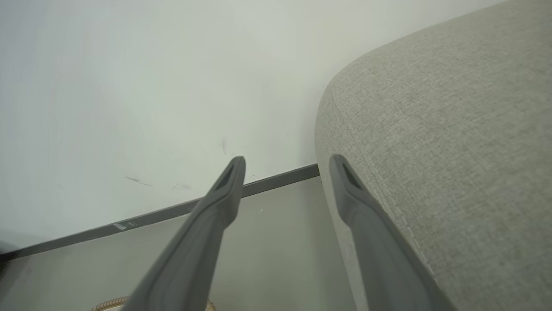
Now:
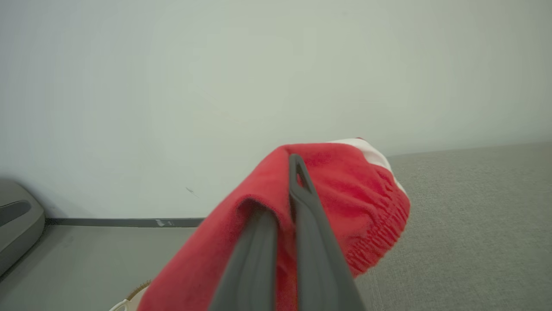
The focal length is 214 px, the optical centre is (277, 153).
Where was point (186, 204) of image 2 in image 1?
[139, 197]
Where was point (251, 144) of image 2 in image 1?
[183, 93]
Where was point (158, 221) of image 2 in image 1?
[117, 225]
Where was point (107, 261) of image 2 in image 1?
[71, 286]
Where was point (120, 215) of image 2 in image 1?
[72, 231]
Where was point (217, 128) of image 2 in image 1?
[126, 82]
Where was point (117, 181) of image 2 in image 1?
[44, 192]
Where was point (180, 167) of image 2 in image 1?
[107, 153]
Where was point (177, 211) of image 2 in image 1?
[133, 209]
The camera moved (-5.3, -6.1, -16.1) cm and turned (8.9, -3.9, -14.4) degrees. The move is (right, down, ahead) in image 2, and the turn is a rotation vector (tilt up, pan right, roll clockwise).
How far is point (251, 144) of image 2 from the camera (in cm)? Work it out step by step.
Same point in image 1: (183, 93)
Lens distortion: small
With the camera's turn undone = (183, 93) rotated by (-8.9, 3.9, 14.4) degrees = (215, 110)
Parallax in x = 215 − 251 = -36 px
Pixels from centre = 215 − 277 = -62 px
Depth = (focal length × move right − pixels from centre × move ahead) / parallax = (214 × (-5.3) − (-62) × (-16.1)) / (-36) = (-1134.2 − 998.2) / (-36) = -2132.4 / (-36) = 59.2 cm
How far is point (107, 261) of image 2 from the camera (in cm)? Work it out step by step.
Same point in image 1: (71, 286)
Lens distortion: too large to triangulate
Depth by eye ≈ 74.9 cm
